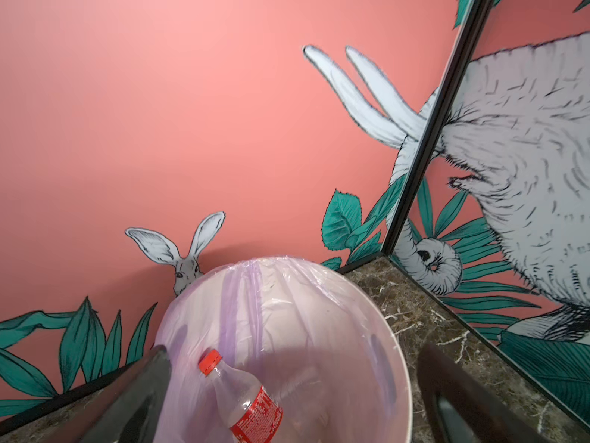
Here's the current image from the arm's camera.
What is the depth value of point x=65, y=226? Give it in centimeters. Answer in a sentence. Point x=65, y=226 has a depth from the camera of 35.5 cm.
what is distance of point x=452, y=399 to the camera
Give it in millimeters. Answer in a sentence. Relative to the camera, point x=452, y=399 sits at a depth of 79 mm.
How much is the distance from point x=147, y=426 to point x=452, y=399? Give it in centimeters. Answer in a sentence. The estimated distance from point x=452, y=399 to point x=147, y=426 is 9.6 cm.
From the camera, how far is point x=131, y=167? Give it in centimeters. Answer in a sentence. In camera coordinates, point x=131, y=167 has a depth of 36.5 cm.
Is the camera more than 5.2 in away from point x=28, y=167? Yes
